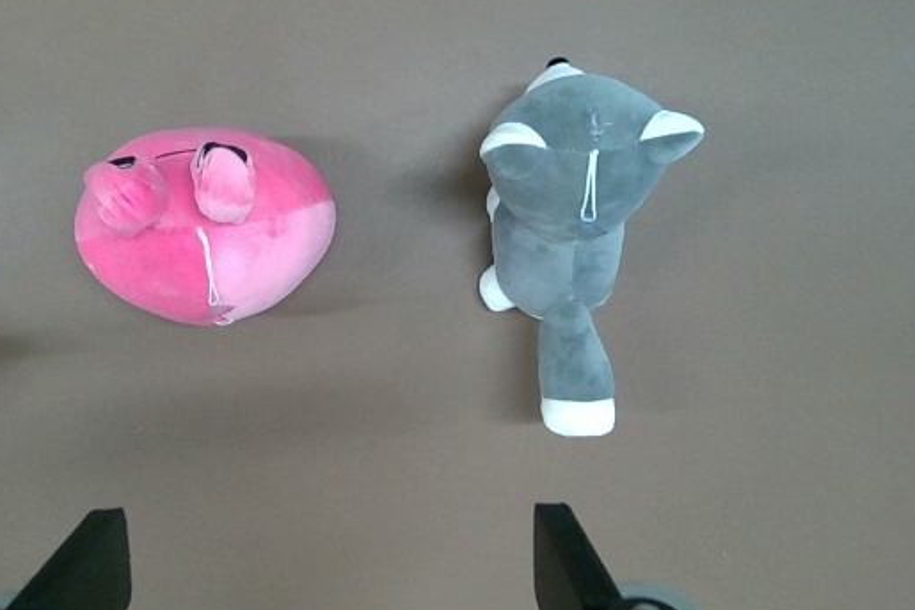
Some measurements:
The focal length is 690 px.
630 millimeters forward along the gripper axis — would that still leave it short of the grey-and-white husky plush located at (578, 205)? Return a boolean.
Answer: false
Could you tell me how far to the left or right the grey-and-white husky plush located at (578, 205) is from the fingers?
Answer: right: 144 millimeters
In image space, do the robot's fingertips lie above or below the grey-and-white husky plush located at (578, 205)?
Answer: below
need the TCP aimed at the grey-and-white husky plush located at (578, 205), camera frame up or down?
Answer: up
